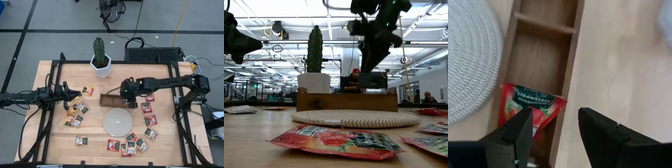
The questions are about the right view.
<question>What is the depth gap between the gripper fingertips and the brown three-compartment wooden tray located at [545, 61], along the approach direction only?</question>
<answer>10.2 cm</answer>
